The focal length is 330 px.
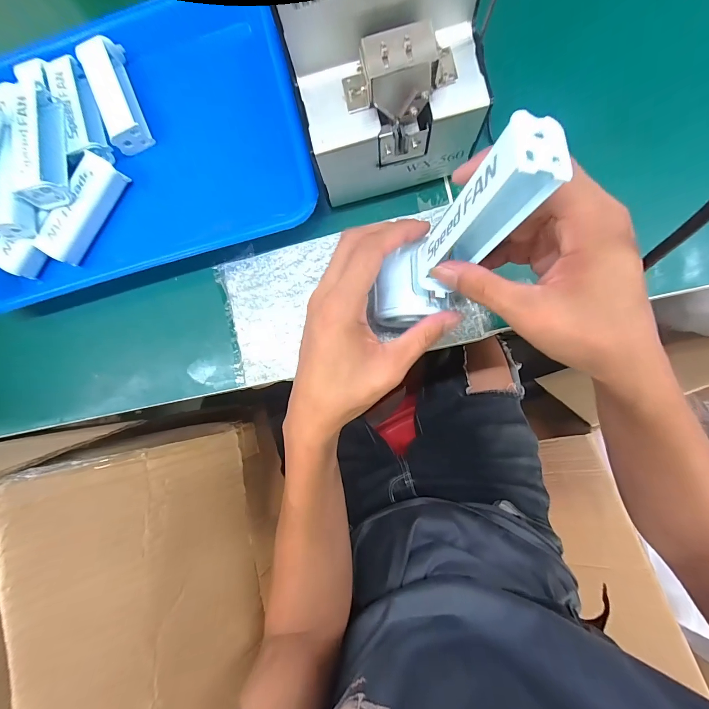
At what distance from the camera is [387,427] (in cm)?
57.4

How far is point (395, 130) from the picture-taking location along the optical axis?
0.23 metres

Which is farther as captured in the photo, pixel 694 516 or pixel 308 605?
pixel 308 605

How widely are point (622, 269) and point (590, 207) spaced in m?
0.04

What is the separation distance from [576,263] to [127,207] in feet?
1.29

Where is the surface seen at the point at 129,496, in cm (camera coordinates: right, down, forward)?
(-17.4, 11.0, 25.1)

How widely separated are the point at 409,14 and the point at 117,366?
37.7 cm

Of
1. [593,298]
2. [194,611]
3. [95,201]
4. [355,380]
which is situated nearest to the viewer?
[593,298]

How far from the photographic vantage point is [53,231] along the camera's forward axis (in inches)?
11.59

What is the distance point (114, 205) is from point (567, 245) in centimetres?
38.1

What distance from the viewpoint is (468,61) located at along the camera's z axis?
0.704 feet

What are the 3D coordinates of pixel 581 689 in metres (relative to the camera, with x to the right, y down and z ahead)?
(0.141, 0.208, 0.202)

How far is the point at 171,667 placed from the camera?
24.7 cm

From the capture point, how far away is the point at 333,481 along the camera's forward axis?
0.891 ft

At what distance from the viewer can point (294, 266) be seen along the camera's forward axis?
0.980 feet

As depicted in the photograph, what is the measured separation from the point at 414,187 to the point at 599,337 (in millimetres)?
198

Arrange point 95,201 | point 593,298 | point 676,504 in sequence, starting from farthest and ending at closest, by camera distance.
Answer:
point 95,201 > point 676,504 > point 593,298

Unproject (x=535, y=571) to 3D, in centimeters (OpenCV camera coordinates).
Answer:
(19.8, 23.7, 35.7)

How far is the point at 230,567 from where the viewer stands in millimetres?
301

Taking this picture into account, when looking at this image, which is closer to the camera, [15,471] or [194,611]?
[15,471]

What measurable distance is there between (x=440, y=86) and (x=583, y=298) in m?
0.17

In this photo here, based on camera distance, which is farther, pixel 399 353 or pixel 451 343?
pixel 451 343

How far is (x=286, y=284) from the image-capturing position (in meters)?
0.30
